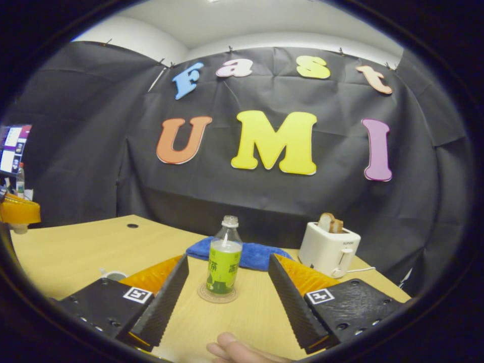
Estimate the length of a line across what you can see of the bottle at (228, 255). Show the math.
Physical size ≈ 5.7 cm
Endpoints: (210, 252), (240, 257)
Apparent size = √((240 - 210)² + (257 - 252)²) = 30 px
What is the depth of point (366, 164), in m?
0.46
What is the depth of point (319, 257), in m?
0.38
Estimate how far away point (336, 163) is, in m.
0.53
